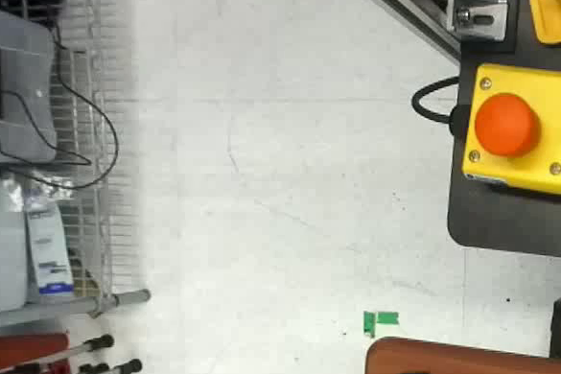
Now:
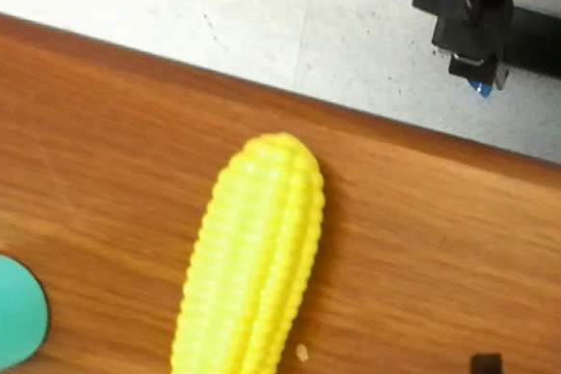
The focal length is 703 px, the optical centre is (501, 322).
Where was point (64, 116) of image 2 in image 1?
out of view
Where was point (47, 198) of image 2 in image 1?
out of view
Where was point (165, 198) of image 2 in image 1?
out of view
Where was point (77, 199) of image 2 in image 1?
out of view
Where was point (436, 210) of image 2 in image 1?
out of view
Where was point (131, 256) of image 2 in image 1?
out of view
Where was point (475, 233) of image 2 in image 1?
out of view
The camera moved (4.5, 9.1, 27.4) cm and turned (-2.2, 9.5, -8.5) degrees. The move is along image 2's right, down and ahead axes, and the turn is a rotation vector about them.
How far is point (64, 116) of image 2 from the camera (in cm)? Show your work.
Match in image 1: out of view, so can't triangulate
Depth ≈ 23.2 cm
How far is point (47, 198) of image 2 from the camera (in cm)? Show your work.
Match in image 1: out of view, so can't triangulate
Depth ≈ 23.7 cm
